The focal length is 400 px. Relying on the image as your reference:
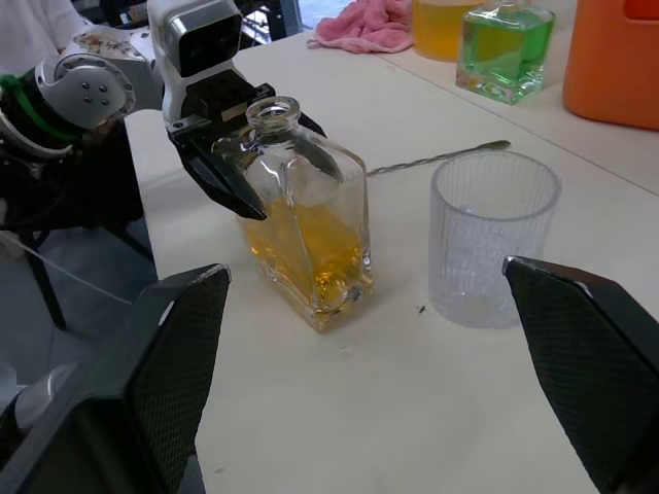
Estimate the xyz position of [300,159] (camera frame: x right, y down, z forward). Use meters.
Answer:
(-0.016, -0.044, 0.217)

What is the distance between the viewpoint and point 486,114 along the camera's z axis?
0.46 meters

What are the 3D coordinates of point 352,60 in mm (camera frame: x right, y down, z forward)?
(37, -286, 638)

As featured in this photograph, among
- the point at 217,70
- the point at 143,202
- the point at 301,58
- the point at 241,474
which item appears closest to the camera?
the point at 241,474

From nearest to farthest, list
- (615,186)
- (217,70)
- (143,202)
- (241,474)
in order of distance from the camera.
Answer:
1. (241,474)
2. (217,70)
3. (615,186)
4. (143,202)

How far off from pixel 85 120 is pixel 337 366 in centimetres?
26.5

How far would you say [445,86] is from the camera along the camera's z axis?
0.53 m

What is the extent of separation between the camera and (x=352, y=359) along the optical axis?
0.26 m

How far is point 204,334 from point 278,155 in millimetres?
151

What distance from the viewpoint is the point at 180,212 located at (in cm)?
39.5

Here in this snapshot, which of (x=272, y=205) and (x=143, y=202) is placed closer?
(x=272, y=205)

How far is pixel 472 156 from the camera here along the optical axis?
0.811 ft

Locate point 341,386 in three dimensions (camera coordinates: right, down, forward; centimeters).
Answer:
(0.7, 8.7, 24.3)

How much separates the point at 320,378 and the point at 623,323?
20.3 cm

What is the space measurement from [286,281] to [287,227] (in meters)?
0.06

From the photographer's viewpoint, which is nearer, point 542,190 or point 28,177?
point 542,190

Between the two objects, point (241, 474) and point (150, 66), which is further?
point (150, 66)

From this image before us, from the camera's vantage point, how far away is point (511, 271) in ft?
0.33

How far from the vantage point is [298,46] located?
0.71 meters

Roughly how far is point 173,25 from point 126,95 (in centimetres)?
11.0

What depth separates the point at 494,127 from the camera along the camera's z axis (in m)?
0.44

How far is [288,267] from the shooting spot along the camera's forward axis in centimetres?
26.1

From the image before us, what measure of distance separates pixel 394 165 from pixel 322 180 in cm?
21.1
